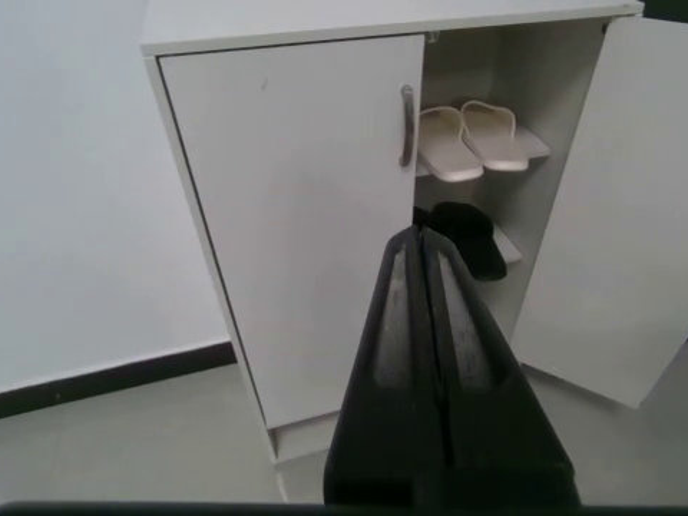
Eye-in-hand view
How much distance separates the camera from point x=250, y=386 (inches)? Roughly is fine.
28in
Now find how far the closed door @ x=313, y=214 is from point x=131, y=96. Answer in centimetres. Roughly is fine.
36cm
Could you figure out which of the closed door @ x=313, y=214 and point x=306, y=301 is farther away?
point x=306, y=301
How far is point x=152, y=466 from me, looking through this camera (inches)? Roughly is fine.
38in
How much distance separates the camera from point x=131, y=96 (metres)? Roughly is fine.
0.70m
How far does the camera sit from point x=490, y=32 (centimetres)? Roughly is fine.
77cm
